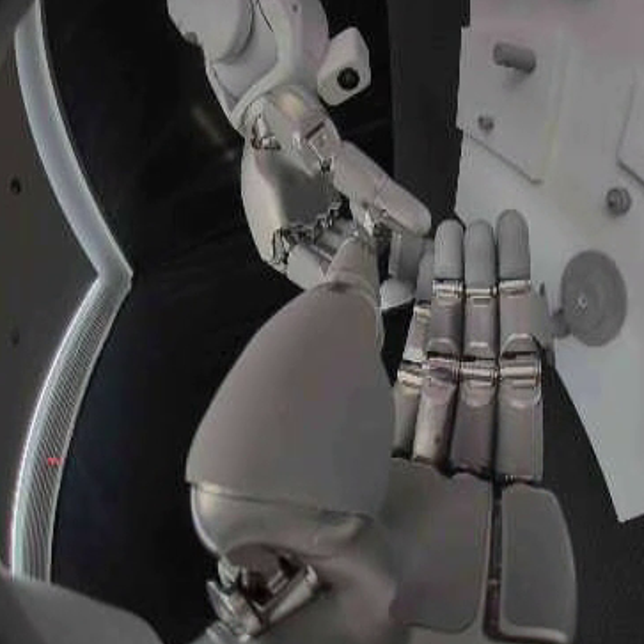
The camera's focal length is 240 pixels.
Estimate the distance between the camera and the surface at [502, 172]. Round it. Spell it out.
Nineteen centimetres
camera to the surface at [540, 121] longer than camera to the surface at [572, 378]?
No
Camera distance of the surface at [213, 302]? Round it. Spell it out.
One hundred seventeen centimetres
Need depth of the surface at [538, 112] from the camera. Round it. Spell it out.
Eleven centimetres
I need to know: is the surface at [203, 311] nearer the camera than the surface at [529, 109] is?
No
